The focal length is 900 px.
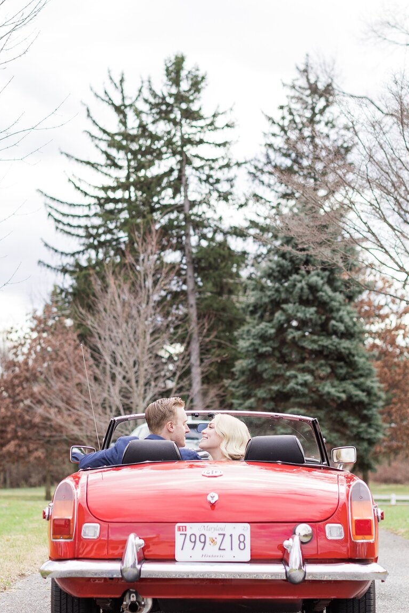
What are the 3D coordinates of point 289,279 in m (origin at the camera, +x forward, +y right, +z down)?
(29.20, 2.74, -0.87)

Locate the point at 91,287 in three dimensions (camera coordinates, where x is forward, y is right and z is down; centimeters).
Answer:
(3391, -427, -71)

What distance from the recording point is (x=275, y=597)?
4.19 metres

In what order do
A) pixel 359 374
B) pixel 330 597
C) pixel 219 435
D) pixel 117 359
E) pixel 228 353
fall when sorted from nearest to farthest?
pixel 330 597 < pixel 219 435 < pixel 117 359 < pixel 359 374 < pixel 228 353

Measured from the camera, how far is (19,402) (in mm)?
32169

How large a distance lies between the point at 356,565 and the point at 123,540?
1079 millimetres

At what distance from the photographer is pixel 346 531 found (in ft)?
14.2

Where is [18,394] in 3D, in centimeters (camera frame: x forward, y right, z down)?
(3185, -655, 309)

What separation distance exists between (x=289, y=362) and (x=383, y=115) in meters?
17.6

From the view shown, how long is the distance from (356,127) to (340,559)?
9.59 metres

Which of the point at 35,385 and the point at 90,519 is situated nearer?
the point at 90,519

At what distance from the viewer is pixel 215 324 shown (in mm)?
36940

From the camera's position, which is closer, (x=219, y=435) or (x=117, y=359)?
(x=219, y=435)

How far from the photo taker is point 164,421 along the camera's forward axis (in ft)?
18.0

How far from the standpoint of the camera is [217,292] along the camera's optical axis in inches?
1481

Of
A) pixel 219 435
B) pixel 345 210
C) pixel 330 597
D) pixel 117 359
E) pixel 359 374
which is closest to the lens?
pixel 330 597

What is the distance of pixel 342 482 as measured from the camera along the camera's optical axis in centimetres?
462

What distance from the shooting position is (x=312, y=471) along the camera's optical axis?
192 inches

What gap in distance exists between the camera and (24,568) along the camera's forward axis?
28.0ft

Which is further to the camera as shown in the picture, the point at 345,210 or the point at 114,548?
the point at 345,210

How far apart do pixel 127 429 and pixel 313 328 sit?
2039 cm

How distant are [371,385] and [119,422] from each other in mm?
24131

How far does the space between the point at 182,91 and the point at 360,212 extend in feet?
89.7
